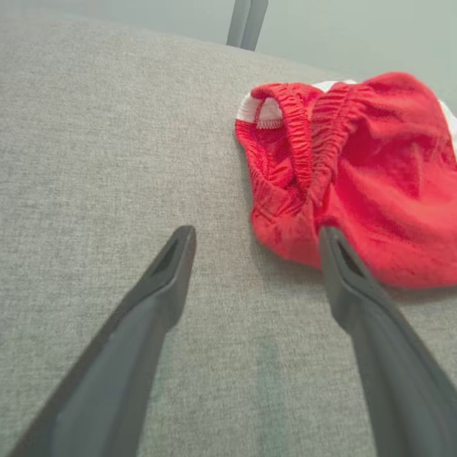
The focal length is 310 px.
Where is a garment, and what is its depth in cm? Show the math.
Location: (370, 164)
Edge pixels: (416, 80), (434, 286)
Apparent size = √((434 - 416)² + (286 - 80)²) = 207 px
Physical size ≈ 10.9 cm
Depth = focal length · physical size / apparent size = 310 · 10.9 / 207 = 16.3 cm
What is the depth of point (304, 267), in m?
0.171
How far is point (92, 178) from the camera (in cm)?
16.7
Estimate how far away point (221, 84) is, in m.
0.275
